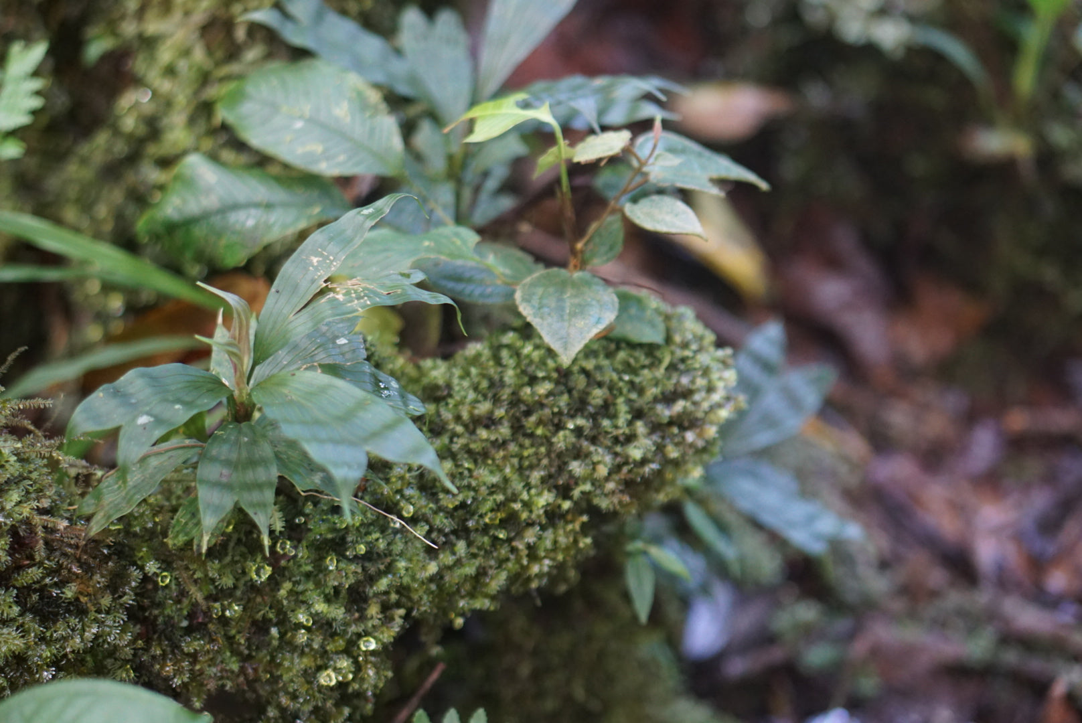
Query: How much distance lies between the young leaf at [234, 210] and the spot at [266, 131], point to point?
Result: The distance is about 3.8 cm.
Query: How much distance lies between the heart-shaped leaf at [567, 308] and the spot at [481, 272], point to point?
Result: The distance is about 4.8 cm.
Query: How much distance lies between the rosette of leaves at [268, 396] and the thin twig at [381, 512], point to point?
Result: The distance is about 5.4 cm.
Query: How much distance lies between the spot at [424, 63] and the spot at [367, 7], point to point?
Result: The distance is about 9.8 cm.
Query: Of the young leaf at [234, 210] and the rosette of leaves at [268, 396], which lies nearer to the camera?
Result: the rosette of leaves
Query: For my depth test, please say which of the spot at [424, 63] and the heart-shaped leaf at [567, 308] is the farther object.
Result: Looks like the spot at [424, 63].
